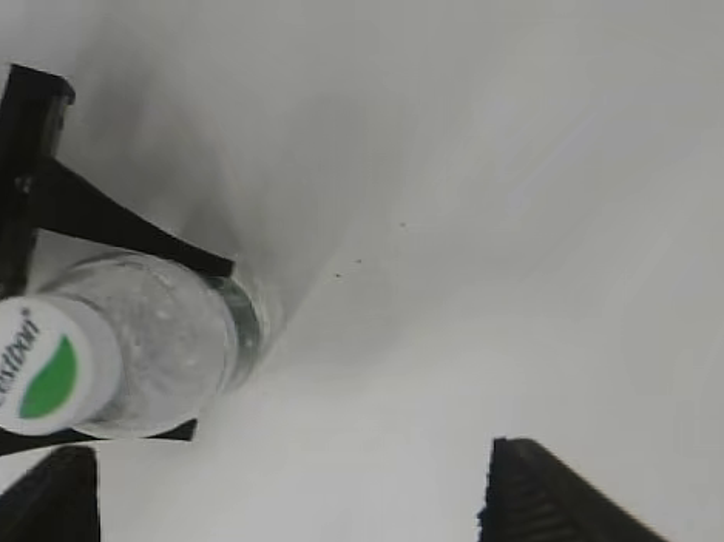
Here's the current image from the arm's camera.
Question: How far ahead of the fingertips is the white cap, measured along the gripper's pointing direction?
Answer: 5.2 cm

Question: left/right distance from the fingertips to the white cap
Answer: left: 5.4 cm

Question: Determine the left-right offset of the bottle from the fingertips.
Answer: left: 4.1 cm

